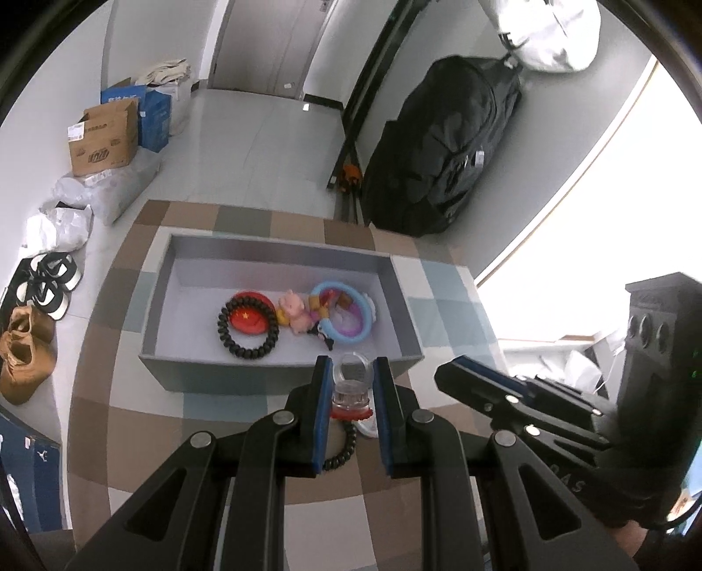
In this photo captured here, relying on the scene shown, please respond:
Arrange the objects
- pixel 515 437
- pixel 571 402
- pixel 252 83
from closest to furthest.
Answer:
pixel 515 437, pixel 571 402, pixel 252 83

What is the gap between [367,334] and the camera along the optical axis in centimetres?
22.3

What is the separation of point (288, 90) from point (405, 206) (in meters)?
2.12

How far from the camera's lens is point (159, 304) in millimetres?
145

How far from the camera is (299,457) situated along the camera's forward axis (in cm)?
6.7

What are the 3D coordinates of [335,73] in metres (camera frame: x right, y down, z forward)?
(-0.120, -1.898, 1.681)

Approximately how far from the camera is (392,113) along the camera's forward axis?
907mm

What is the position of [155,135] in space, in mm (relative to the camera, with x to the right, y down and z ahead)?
(-867, -732, 801)

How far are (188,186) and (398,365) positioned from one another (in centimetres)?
106.7

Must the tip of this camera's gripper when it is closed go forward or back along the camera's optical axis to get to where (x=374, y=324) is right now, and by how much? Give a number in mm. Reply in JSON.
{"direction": "forward", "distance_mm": 112}

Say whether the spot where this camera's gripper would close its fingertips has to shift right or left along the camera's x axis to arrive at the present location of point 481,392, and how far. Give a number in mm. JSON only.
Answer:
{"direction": "right", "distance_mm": 69}

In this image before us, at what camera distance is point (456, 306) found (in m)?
0.32

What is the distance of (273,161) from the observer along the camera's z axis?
1139mm

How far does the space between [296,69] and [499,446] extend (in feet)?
8.30

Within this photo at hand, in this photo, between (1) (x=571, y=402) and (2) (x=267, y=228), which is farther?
(2) (x=267, y=228)

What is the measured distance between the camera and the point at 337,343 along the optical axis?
0.23 m

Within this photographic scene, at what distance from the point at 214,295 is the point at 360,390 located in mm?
163

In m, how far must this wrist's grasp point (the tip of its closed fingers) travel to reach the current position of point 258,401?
0.09

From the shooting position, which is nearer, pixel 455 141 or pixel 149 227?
pixel 149 227

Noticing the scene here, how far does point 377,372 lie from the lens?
10.8cm

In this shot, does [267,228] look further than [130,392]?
Yes

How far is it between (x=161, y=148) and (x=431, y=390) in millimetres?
1448

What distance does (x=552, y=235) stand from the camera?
0.39 meters

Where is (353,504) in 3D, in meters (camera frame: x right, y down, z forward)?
(0.003, 0.150, 0.158)

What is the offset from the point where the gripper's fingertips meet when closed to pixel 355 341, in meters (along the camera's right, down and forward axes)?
(0.005, -0.001, 0.083)

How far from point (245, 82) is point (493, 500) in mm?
2626

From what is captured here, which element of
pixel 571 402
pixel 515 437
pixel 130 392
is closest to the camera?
pixel 515 437
